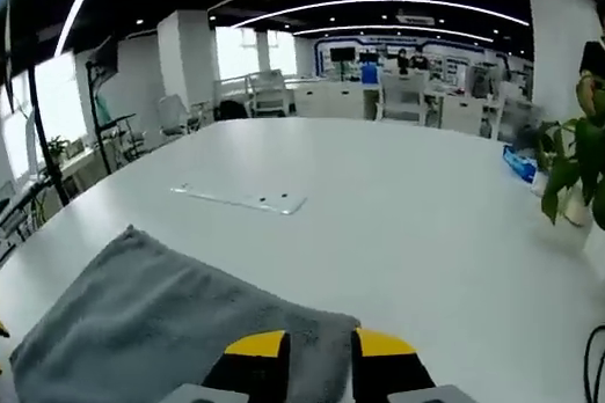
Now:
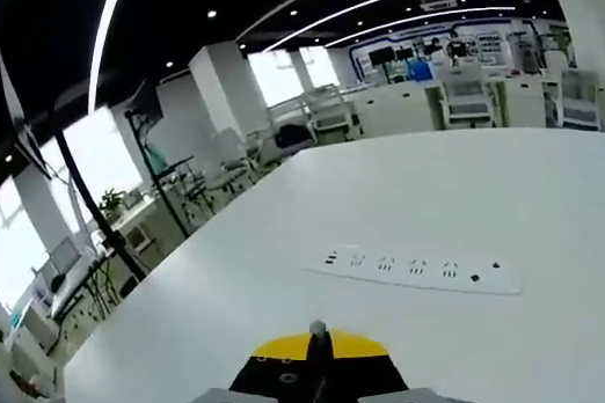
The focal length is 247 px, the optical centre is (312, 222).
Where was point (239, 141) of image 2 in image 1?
[183, 110]
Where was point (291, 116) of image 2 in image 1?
[236, 93]
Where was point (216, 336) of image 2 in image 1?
[102, 227]
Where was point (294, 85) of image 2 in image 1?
[252, 65]
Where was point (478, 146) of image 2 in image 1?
[352, 130]
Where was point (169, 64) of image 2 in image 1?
[139, 21]
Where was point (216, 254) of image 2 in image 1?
[123, 184]
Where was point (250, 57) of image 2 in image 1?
[218, 30]
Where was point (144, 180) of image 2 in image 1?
[88, 131]
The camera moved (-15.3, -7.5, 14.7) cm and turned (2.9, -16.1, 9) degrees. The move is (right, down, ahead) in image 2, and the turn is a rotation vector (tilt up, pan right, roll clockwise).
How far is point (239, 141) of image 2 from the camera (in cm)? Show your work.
In image 1: (183, 110)
Lens distortion: too large to triangulate
Depth by eye ≈ 316.8 cm
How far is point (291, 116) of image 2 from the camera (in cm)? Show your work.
In image 1: (236, 93)
Lens distortion: too large to triangulate
Depth by eye ≈ 280.7 cm
